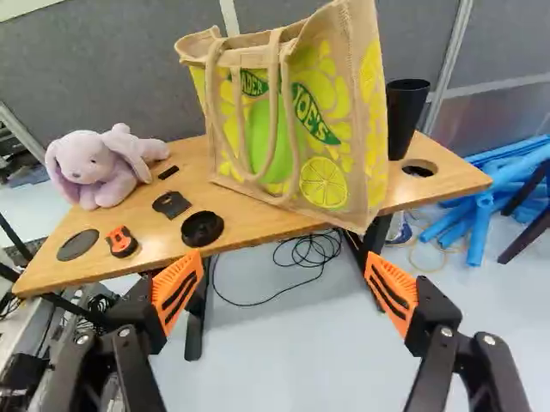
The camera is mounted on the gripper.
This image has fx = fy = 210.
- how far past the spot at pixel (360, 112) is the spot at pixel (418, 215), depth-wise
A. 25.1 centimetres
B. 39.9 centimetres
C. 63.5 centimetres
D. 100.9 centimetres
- D. 100.9 centimetres
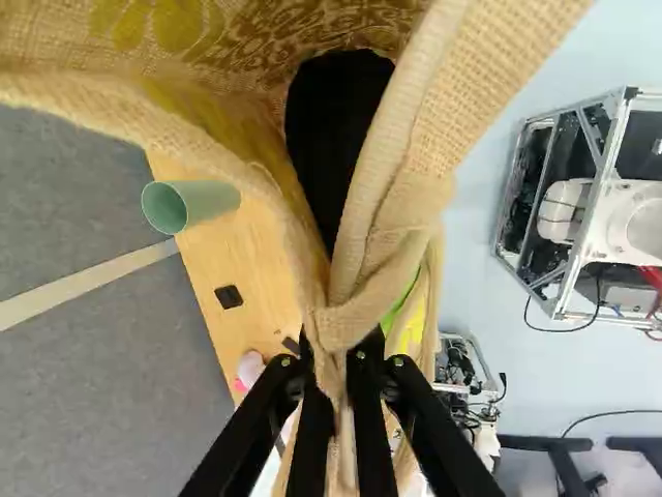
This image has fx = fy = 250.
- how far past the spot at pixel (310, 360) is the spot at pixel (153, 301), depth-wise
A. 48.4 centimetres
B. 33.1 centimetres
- A. 48.4 centimetres
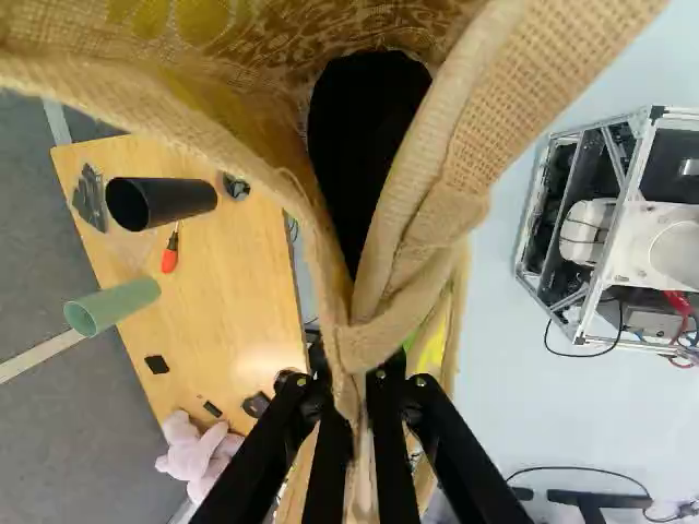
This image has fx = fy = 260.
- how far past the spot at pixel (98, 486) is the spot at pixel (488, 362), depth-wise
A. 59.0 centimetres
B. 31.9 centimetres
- A. 59.0 centimetres
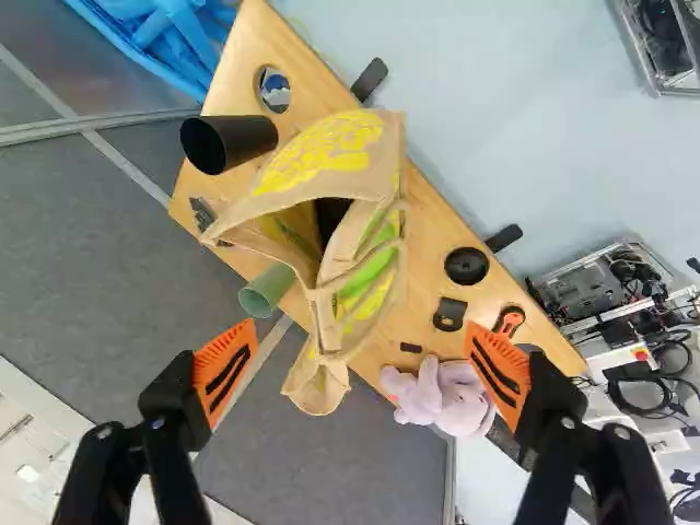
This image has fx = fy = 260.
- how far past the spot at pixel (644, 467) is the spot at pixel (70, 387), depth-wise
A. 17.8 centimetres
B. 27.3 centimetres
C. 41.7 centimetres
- C. 41.7 centimetres
